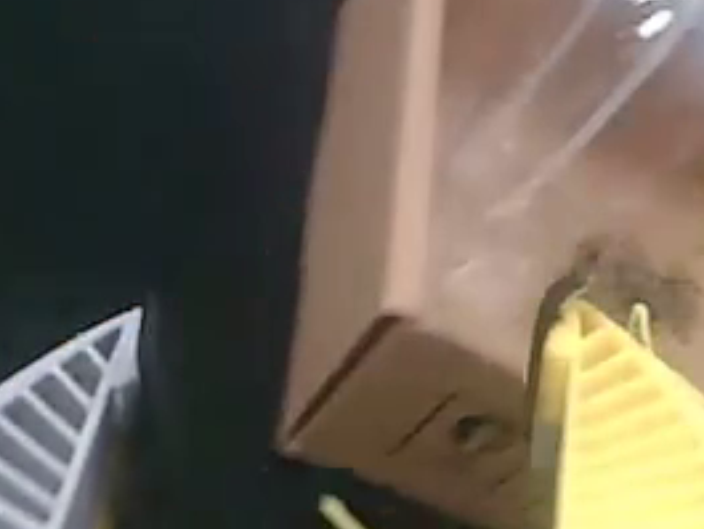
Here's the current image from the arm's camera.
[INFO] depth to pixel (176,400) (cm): 24
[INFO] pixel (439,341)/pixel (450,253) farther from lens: pixel (450,253)
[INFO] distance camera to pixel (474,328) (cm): 29
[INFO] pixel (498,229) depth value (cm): 31
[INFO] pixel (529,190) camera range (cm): 32
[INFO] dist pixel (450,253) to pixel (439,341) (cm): 9
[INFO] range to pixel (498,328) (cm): 29
